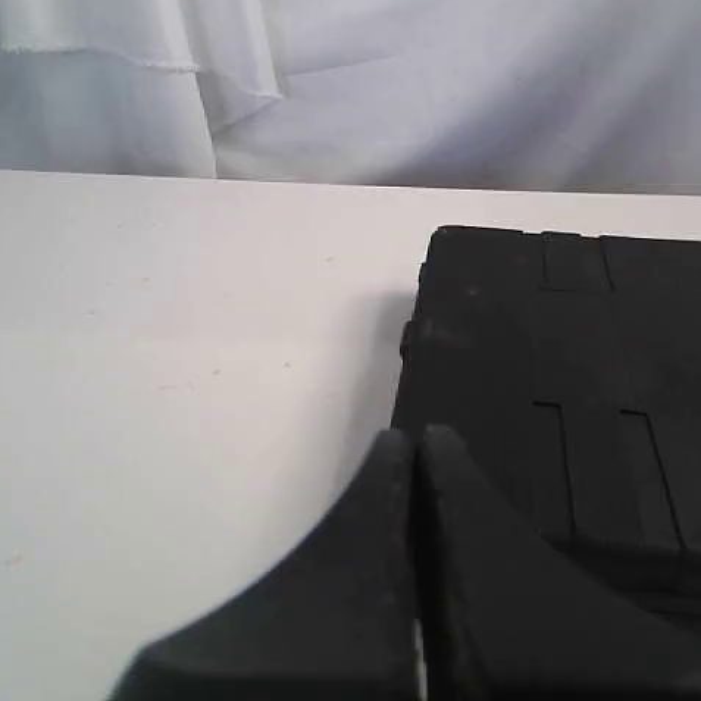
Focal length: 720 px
(1) How far laterally do the gripper fingers have to travel to be aligned with the black carrying case near (x=632, y=435)? A rough figure will do. Say it as you would aloud.
Solution: Right: eighty-seven millimetres.
(2) fingertips to the black carrying case near (x=632, y=435), forward component along the gripper's axis only? A rough figure will do. Say it as you would aloud.
Solution: One hundred fifty-three millimetres.
